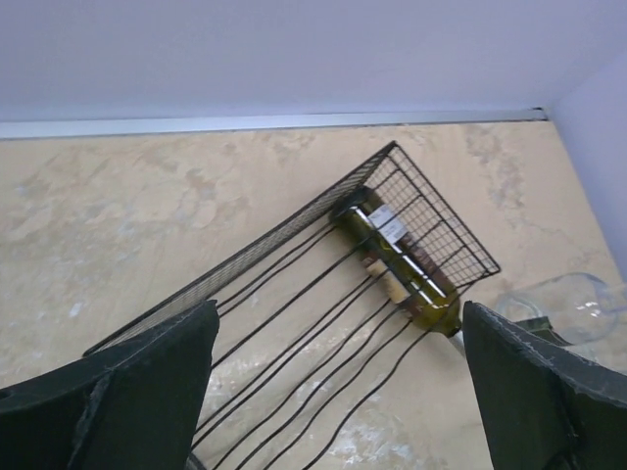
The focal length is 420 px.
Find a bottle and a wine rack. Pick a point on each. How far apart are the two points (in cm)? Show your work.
Bottle: pixel (567, 308), depth ≈ 52.5 cm
Wine rack: pixel (259, 266), depth ≈ 53.3 cm
Offset in the image plane ≈ 39.1 cm
Depth offset = 53.3 - 52.5 = 0.8 cm
Distance = sqrt(offset in the image plane^2 + depth offset^2) = sqrt(39.1^2 + 0.8^2) = 39.1 cm
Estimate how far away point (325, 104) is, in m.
0.643
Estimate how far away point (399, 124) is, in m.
0.705
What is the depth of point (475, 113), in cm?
78.7
